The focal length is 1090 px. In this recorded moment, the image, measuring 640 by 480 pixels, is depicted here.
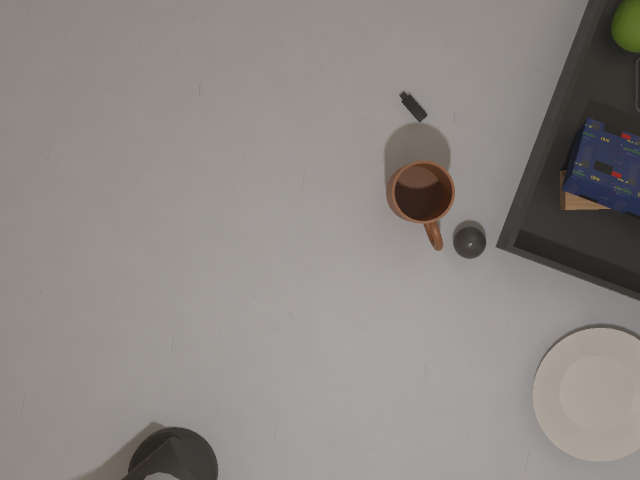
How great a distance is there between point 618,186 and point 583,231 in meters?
0.11

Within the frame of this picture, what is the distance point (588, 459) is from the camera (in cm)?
132.9

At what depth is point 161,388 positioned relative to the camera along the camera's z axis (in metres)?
1.35

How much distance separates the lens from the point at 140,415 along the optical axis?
1348mm

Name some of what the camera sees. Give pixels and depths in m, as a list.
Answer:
- mug [422, 196]: 1.334 m
- plug [413, 106]: 1.326 m

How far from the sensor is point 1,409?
1.35 metres

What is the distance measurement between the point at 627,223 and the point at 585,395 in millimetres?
217

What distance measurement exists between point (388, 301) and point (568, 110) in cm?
32.0

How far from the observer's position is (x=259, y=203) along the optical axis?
1.34 meters

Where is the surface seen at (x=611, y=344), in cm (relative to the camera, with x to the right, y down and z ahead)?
(35.6, 12.8, 133.2)

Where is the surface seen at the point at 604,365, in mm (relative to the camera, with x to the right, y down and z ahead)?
(350, 154, 1341)

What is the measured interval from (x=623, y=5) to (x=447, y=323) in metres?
0.43

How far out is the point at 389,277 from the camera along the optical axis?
4.401 ft

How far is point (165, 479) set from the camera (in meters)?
1.20

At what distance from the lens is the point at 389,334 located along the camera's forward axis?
134.4cm
